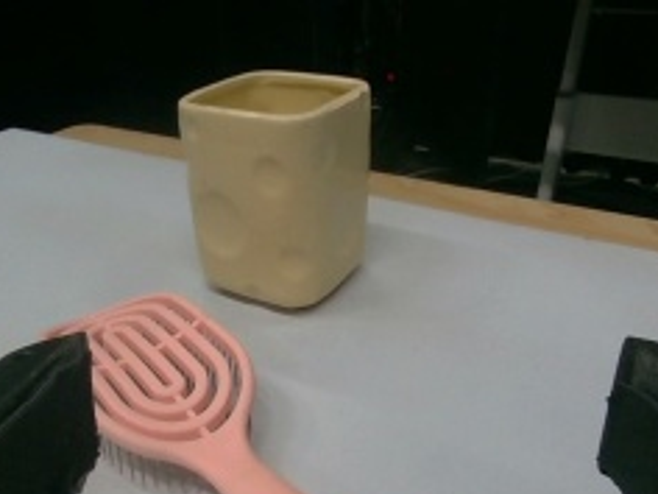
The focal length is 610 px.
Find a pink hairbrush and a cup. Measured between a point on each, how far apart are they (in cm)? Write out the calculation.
Pink hairbrush: at (171, 364), depth ~ 26.2 cm
Cup: at (271, 124), depth ~ 28.1 cm
Gap in the image plane ~ 11.8 cm
Depth gap = 28.1 - 26.2 = 1.9 cm
Distance = sqrt(gap in the image plane**2 + depth gap**2) = sqrt(11.8**2 + 1.9**2) = 12.0 cm
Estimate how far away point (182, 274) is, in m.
0.387
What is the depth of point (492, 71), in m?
1.645
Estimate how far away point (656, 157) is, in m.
1.515
